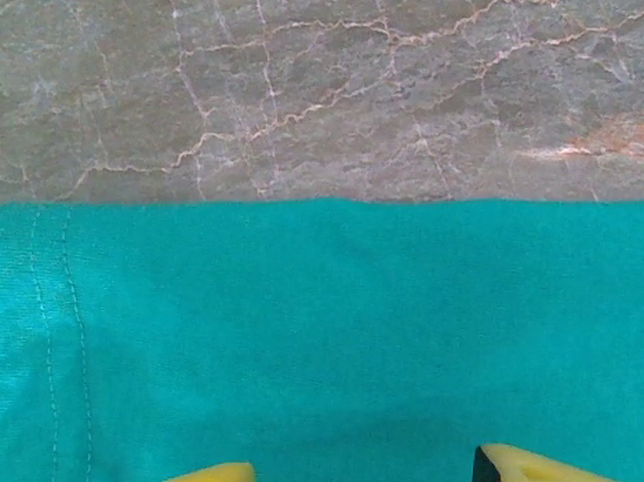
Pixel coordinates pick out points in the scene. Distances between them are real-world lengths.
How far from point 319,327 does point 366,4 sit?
70 mm

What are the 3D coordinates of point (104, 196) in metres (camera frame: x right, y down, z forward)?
(-0.049, -0.010, 0.126)

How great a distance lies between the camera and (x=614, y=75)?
11.2 centimetres

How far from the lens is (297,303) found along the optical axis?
0.370 feet

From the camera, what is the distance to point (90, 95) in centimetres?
12.7

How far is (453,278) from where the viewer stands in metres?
0.109

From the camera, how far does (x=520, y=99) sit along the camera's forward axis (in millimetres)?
114

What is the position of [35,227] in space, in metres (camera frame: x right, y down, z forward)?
(-0.058, -0.003, 0.114)

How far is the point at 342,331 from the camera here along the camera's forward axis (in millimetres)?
112

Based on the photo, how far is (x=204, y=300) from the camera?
0.374ft

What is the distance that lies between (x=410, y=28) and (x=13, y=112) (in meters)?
0.091

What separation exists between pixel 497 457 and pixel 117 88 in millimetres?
109

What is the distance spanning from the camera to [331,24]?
120mm

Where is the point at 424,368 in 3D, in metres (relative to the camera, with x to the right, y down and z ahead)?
(0.021, 0.027, 0.110)

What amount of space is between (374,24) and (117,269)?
2.95 inches

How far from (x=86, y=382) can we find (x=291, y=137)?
0.069 metres

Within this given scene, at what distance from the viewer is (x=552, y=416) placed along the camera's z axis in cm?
10.7

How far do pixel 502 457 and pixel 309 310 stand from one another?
1.88 inches

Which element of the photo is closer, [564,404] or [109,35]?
[564,404]
